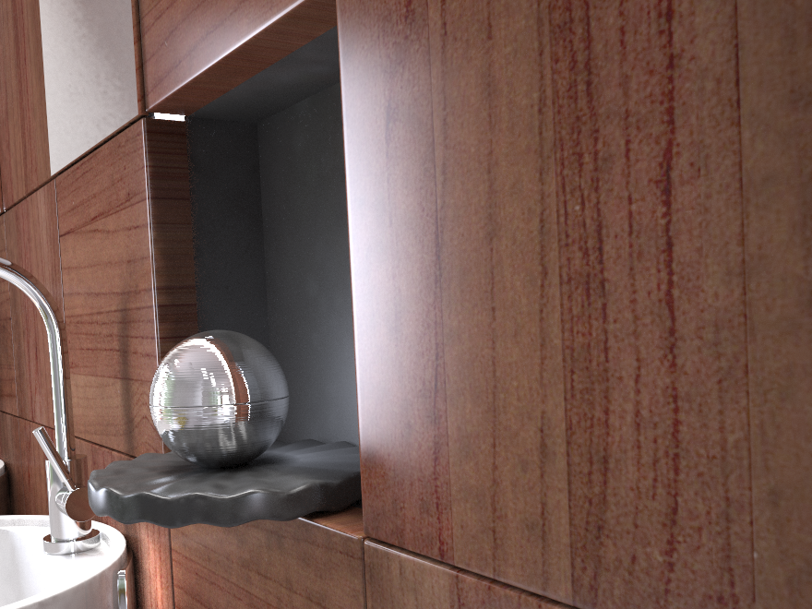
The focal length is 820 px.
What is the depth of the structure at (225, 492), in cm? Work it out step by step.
Edges: (89, 497), (359, 477)
Physical size ≈ 20.5 cm
Size in the image = sqrt((359 - 89)^2 + (497 - 477)^2) = 271 px
Distance from the camera = focal length * physical size / size in the image = 820 * 20.5 / 271 = 62.0 cm
